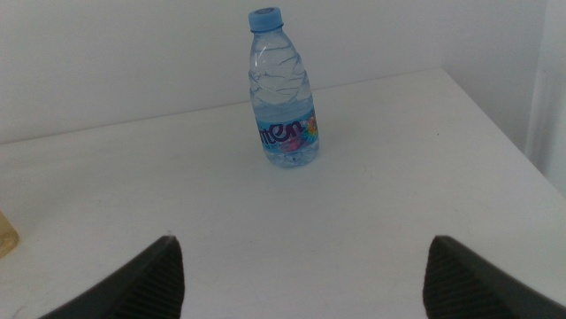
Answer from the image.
### Find out if the point at (421, 221) is farther than 82 cm from the camera
No.

### What distance is the point at (562, 206) from the camera at? Give it in centimetres.
33.7 cm.

### Which is farther from the spot the photo was taken from, the point at (253, 141) or the point at (356, 254)?
The point at (253, 141).

